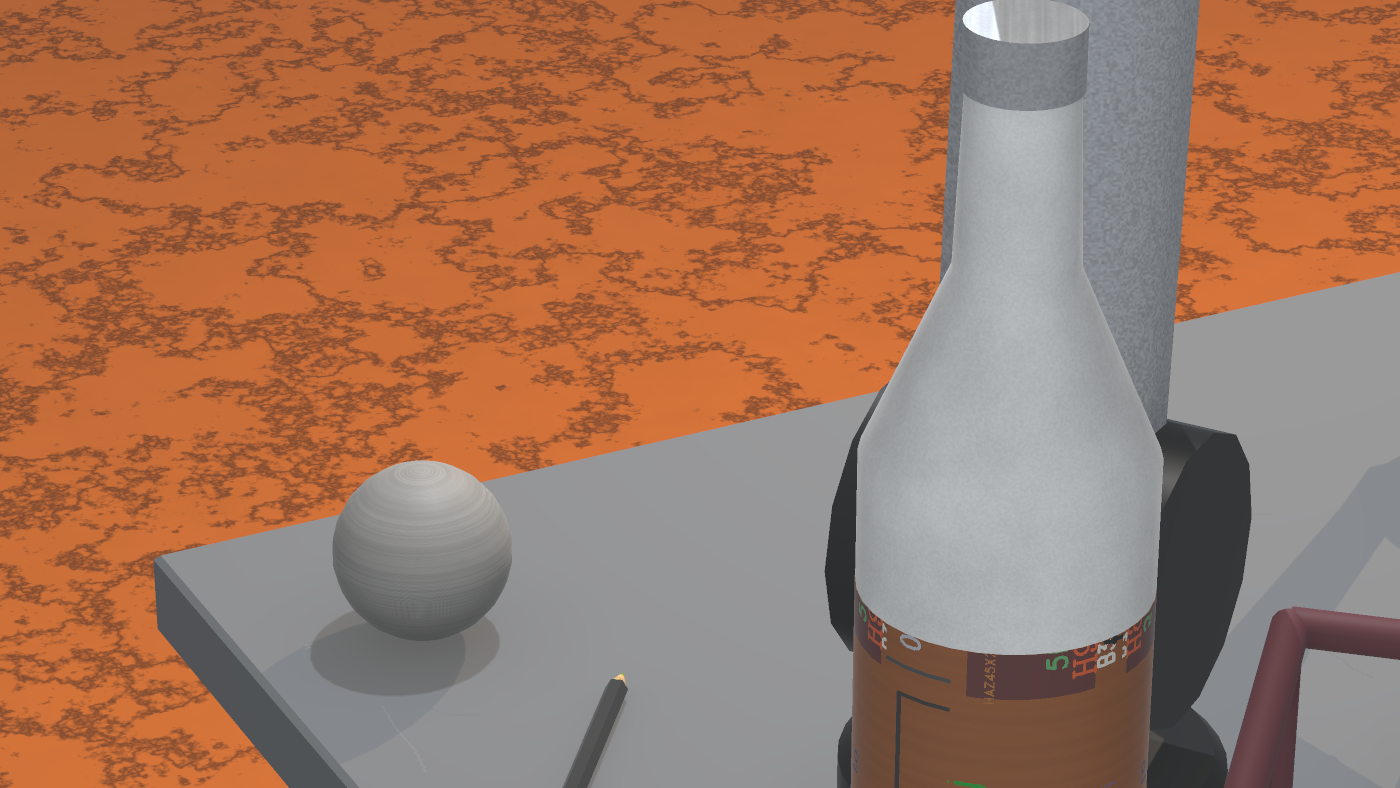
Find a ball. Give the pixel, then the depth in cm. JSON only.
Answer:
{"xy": [422, 550], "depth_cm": 133.5}

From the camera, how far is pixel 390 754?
1306 millimetres

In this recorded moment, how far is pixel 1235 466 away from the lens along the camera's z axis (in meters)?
1.207

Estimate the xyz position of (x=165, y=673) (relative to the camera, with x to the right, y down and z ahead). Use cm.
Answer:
(-35.3, 18.4, 285.1)

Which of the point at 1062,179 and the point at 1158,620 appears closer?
the point at 1062,179

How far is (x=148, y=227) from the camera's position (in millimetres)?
3507

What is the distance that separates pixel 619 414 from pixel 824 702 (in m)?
1.869

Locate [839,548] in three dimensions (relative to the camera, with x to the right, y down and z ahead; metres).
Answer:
(0.039, 0.043, 1.198)

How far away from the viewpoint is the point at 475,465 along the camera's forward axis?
10.250ft

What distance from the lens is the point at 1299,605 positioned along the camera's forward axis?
1.391 m

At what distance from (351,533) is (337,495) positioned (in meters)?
1.743

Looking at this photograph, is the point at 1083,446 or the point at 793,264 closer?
the point at 1083,446

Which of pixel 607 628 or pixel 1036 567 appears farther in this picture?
pixel 607 628

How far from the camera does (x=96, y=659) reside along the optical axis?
2868 mm

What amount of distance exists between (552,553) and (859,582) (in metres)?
0.351

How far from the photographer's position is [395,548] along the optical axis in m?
1.336

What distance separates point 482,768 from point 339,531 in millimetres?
100

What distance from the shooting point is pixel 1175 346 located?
61.66 inches
